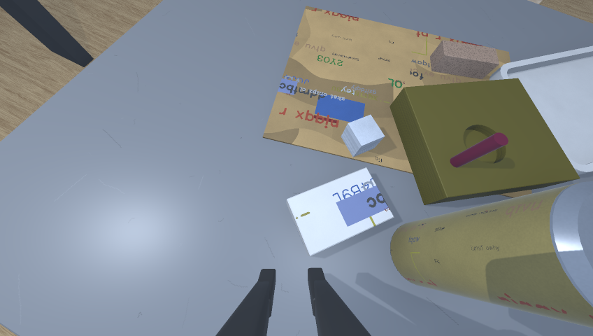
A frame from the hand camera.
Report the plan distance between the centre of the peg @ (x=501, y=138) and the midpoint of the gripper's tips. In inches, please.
6.7
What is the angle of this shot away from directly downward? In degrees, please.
21
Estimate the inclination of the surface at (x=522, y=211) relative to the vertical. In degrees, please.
0
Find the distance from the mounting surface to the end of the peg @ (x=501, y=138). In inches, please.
1.7
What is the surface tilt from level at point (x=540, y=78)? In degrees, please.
0
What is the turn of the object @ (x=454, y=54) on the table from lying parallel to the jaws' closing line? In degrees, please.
9
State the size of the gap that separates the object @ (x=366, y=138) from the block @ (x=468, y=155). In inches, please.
1.3
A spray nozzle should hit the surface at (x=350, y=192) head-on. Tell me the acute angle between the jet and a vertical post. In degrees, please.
0
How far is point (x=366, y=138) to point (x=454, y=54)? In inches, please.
6.4
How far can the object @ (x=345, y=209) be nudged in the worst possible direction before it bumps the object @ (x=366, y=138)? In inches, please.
0.7
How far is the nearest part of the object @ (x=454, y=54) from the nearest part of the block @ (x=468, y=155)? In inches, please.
1.1
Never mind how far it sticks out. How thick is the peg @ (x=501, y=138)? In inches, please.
0.4
